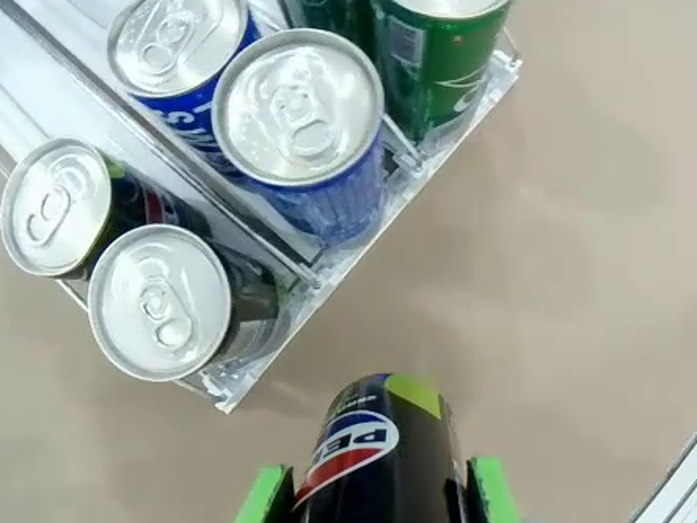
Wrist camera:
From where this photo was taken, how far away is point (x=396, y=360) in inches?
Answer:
11.7 in
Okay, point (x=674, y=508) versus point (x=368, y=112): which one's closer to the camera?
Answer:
point (x=368, y=112)
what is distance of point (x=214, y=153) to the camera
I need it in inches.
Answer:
9.2 in
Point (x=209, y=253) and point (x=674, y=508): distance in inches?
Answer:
17.6 in
